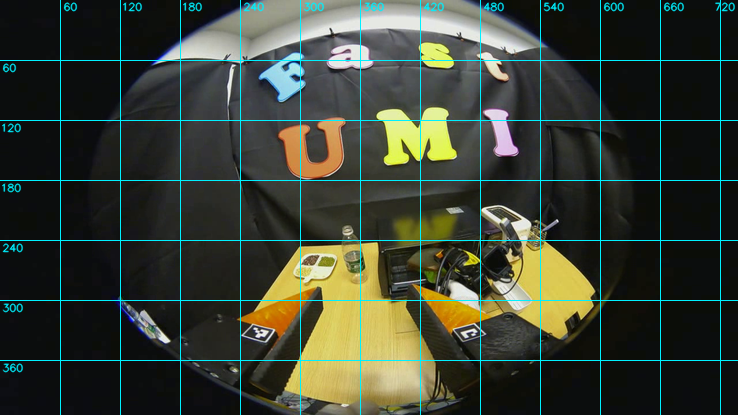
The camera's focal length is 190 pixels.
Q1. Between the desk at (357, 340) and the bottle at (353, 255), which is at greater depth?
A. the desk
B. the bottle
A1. B

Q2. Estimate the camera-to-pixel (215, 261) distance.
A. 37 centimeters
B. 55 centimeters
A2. B

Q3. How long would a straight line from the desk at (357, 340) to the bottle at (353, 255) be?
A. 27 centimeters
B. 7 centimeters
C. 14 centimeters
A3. A

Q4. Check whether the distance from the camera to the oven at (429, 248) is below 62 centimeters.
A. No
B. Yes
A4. B

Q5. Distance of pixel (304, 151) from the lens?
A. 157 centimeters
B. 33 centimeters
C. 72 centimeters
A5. C

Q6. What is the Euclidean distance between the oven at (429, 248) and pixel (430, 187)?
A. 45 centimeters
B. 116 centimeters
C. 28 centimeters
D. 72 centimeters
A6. A

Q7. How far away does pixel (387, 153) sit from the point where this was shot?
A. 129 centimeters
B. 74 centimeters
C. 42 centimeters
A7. B

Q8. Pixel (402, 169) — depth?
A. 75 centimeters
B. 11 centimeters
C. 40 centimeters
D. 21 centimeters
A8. A

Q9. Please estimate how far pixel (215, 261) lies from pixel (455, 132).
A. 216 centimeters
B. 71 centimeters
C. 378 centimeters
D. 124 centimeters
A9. D

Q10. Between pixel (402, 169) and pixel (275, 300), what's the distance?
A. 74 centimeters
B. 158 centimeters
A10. A

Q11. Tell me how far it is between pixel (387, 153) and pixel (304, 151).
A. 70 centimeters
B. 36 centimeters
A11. B

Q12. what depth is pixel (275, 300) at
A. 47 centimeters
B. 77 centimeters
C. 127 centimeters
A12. A

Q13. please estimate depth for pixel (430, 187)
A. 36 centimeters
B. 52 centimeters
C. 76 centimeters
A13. C

